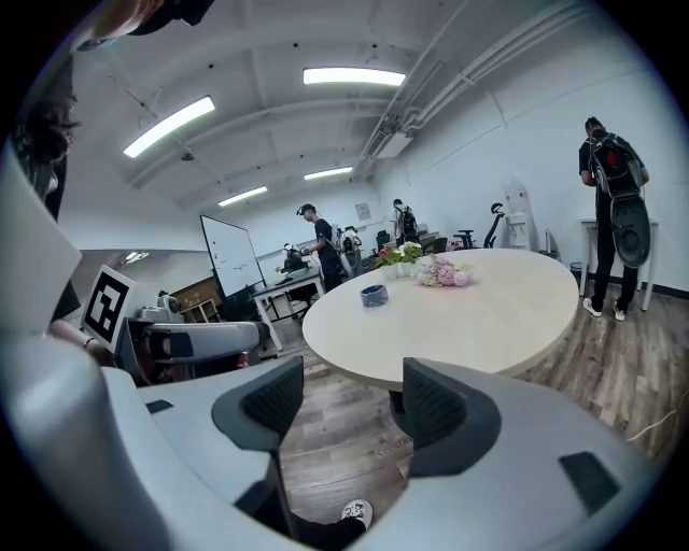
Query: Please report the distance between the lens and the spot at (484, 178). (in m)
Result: 1.98
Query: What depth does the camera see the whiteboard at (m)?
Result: 1.75
